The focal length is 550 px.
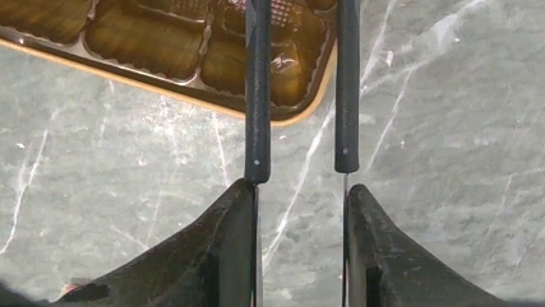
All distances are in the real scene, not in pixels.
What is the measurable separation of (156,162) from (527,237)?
0.203m

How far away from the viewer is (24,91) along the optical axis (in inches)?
10.91

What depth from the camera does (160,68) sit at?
211 millimetres

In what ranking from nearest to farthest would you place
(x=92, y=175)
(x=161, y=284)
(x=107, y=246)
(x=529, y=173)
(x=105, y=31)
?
1. (x=161, y=284)
2. (x=105, y=31)
3. (x=529, y=173)
4. (x=92, y=175)
5. (x=107, y=246)

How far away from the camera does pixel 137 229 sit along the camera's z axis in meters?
0.310

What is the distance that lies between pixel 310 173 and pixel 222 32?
4.07 inches

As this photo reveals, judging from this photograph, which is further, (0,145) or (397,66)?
(0,145)

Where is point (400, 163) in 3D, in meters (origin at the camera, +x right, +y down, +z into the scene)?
(0.066, 0.005, 0.278)

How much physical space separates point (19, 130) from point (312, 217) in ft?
0.507

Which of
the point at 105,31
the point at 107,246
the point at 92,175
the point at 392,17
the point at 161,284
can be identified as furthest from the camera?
the point at 107,246

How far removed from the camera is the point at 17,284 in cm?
33.5

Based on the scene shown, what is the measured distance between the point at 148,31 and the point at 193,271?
0.152 m

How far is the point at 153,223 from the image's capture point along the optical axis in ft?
1.008

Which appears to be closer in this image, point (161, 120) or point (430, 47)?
point (430, 47)

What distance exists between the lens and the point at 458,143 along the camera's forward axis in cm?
27.0

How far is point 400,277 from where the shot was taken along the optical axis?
82 millimetres

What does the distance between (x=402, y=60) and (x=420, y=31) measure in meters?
0.016

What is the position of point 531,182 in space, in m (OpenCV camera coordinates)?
(0.135, 0.015, 0.276)

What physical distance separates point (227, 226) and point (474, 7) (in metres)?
0.182

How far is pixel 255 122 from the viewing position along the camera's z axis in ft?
0.451

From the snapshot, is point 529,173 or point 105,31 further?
point 529,173

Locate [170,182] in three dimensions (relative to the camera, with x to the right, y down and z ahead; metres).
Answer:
(-0.052, 0.015, 0.294)

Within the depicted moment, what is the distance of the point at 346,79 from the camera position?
0.132 m
